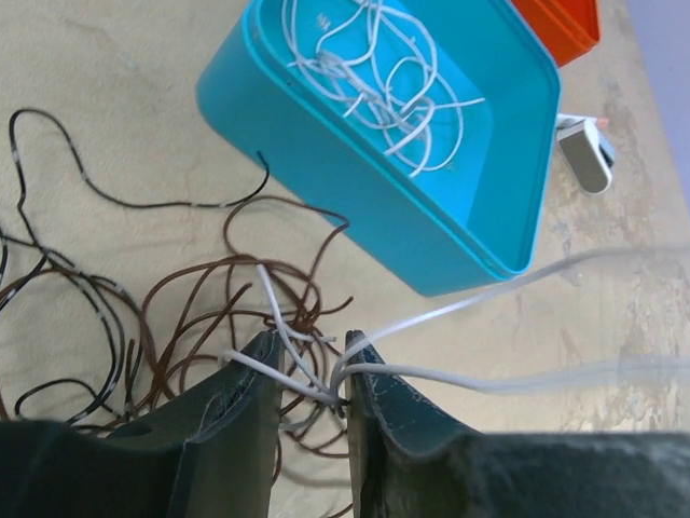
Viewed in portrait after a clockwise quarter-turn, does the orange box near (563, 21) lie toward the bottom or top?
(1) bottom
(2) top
(1)
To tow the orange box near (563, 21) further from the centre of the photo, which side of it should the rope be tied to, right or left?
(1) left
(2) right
(2)
